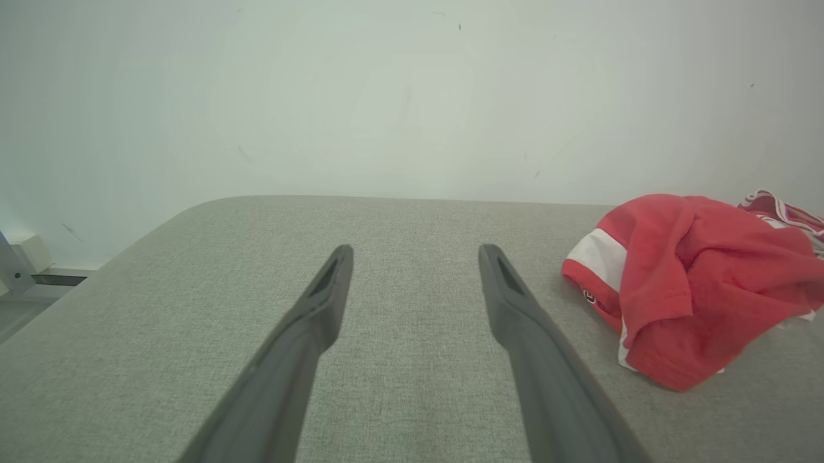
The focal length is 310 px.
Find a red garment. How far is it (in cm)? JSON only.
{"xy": [693, 277], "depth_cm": 19.1}
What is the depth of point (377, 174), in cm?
62.8
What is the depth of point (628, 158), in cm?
61.0
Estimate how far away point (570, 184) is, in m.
0.636
